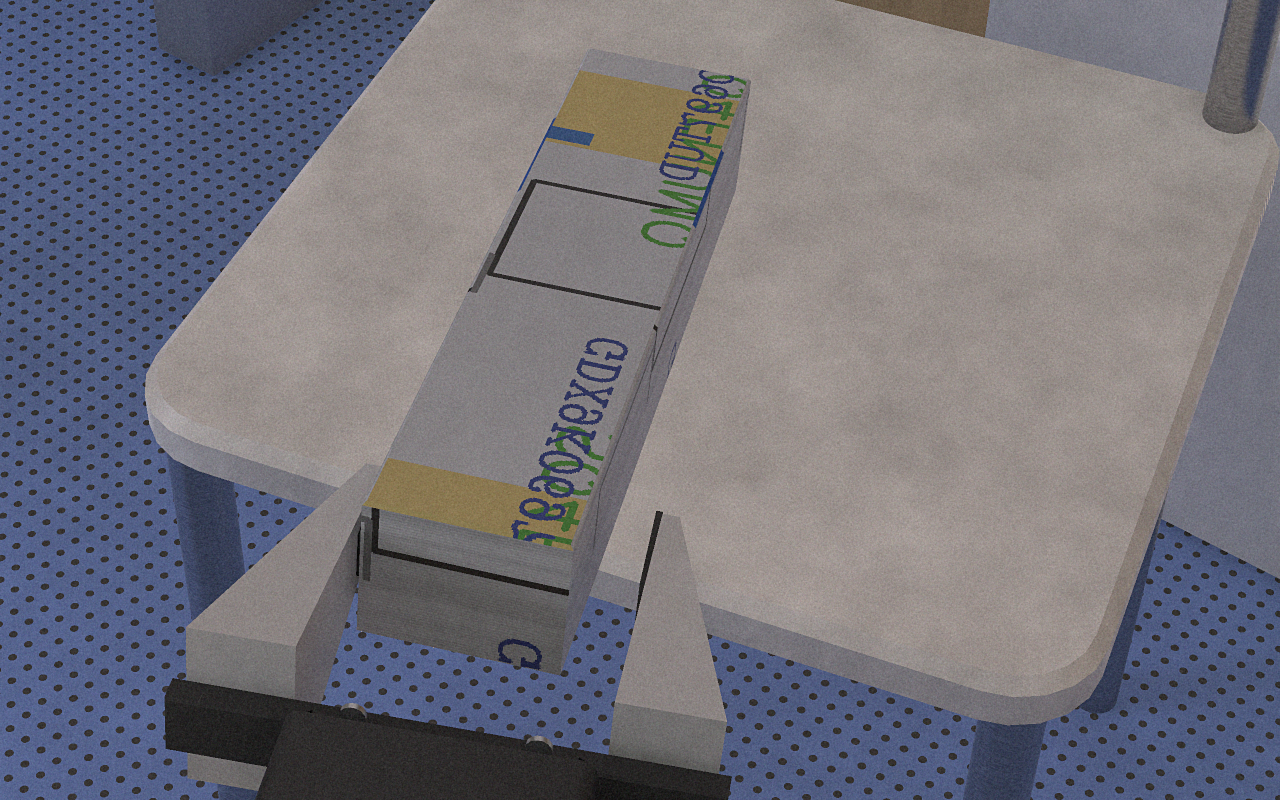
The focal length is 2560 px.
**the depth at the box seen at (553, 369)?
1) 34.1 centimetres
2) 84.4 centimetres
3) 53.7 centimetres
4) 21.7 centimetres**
3) 53.7 centimetres

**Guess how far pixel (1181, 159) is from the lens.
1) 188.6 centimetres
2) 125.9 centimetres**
2) 125.9 centimetres

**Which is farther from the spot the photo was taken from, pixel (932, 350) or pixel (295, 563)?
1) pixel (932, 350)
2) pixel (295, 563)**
1) pixel (932, 350)

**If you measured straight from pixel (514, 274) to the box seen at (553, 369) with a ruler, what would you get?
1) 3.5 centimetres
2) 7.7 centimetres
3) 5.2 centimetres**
1) 3.5 centimetres

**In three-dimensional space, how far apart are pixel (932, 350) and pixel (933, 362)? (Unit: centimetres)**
0.8 centimetres

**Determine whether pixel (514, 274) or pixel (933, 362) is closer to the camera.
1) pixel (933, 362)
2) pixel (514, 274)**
2) pixel (514, 274)

